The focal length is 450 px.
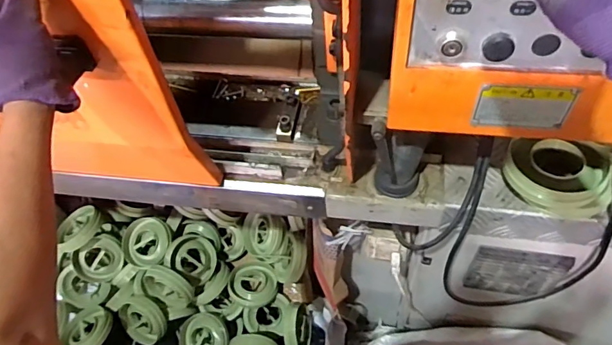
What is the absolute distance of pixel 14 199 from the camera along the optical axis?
34.7 cm

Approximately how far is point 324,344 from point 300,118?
0.684 m

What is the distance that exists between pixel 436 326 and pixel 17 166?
0.936 metres

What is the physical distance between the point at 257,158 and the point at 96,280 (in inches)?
27.80

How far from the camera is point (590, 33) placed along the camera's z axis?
268mm

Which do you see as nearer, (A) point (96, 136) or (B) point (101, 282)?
(A) point (96, 136)

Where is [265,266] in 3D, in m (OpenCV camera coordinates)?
(-0.107, 0.251, 1.213)

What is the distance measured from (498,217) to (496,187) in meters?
0.048

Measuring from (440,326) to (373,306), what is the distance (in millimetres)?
287

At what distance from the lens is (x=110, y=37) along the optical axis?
46.7 cm

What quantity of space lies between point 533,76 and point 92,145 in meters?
0.554

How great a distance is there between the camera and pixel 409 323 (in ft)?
3.585

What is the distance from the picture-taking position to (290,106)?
772 mm

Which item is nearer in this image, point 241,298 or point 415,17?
point 415,17

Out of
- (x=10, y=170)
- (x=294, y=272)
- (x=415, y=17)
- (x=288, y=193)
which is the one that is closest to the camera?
(x=10, y=170)

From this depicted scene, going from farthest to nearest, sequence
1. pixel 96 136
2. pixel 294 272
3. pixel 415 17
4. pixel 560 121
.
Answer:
pixel 294 272
pixel 96 136
pixel 560 121
pixel 415 17

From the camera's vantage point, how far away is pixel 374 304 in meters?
1.301

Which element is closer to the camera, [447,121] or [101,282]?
[447,121]

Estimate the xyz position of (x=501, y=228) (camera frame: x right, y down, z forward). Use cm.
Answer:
(30.0, 8.5, 69.6)

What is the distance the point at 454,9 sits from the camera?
1.401 ft

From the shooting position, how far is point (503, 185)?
0.682 m

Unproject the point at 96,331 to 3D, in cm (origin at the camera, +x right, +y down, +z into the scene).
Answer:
(-49.7, 37.6, 107.9)

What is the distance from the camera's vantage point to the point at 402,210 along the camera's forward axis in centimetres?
70.3
